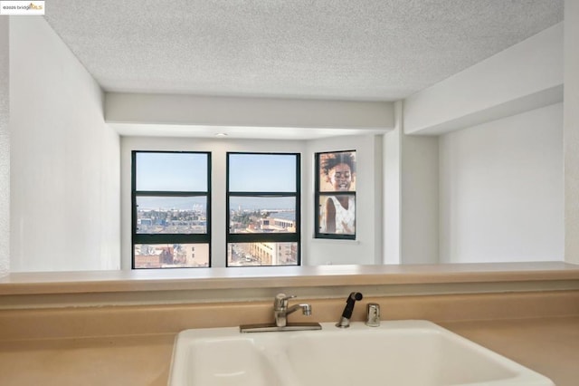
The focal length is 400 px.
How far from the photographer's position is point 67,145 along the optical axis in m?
3.02

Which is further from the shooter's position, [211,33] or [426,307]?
[211,33]

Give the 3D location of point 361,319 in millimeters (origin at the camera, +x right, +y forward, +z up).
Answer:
(218, 1227, -383)

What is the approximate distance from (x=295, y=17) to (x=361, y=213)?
3.13 metres

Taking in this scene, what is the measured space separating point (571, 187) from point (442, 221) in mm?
3104

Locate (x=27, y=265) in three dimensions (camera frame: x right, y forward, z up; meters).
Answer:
(-1.51, 2.33, -0.42)

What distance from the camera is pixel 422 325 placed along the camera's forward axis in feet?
3.91

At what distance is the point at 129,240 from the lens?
17.4 feet

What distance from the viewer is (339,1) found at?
2.36 m

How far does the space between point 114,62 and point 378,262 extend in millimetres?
3664

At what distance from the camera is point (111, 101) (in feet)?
13.9

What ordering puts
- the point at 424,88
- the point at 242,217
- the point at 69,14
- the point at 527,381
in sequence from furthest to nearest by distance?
the point at 242,217 > the point at 424,88 > the point at 69,14 > the point at 527,381

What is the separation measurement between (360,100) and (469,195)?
1.57m

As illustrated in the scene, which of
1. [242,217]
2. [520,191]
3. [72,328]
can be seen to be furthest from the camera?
[242,217]

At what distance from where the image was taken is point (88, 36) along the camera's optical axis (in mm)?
2828

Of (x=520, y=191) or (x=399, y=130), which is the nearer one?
(x=520, y=191)

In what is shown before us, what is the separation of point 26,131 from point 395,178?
12.1 ft

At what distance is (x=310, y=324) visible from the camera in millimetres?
1172

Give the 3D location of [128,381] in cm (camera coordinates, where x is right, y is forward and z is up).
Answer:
(-35, 89, -41)

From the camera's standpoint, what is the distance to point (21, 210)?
2.26 metres

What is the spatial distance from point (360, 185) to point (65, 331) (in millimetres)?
4453

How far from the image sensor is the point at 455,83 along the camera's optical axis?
3676 mm

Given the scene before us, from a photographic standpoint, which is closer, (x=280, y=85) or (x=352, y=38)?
(x=352, y=38)
